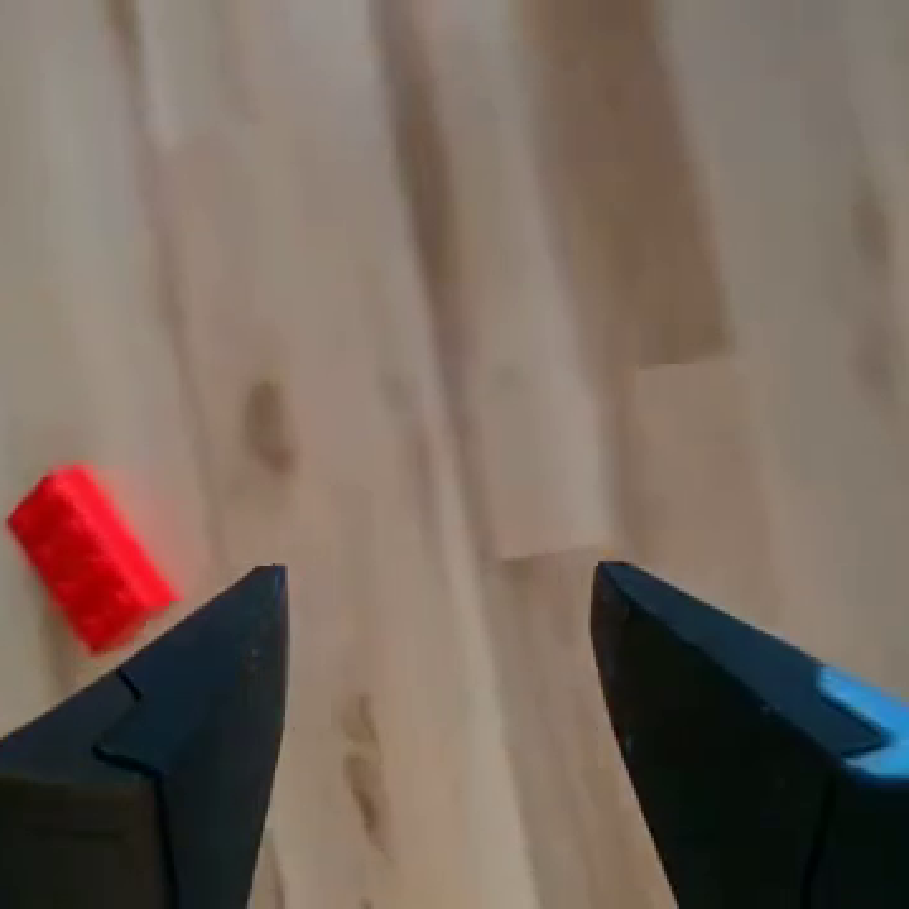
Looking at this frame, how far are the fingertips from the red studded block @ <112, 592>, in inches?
It's 8.4 inches.
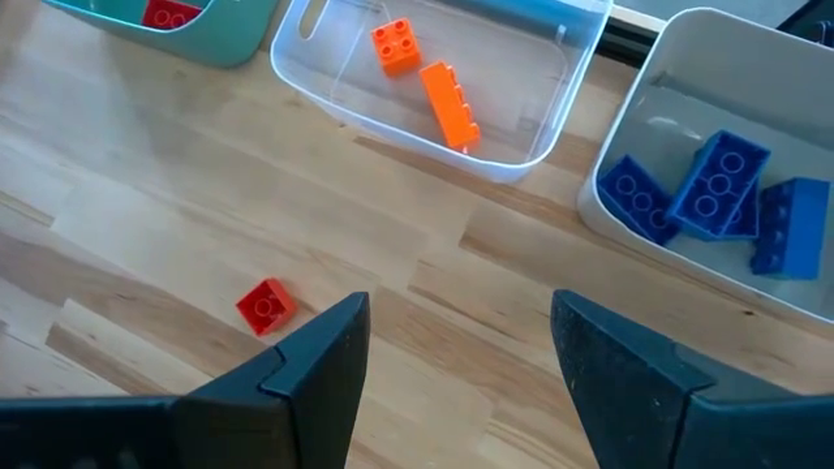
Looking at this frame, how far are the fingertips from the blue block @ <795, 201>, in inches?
It's 11.3 inches.
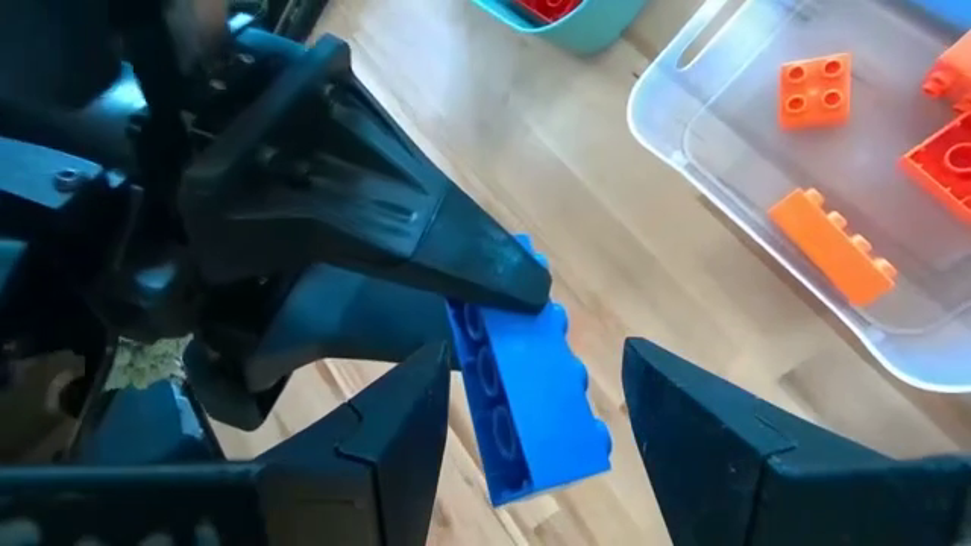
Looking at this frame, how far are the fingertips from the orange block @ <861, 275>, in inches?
It's 8.6 inches.
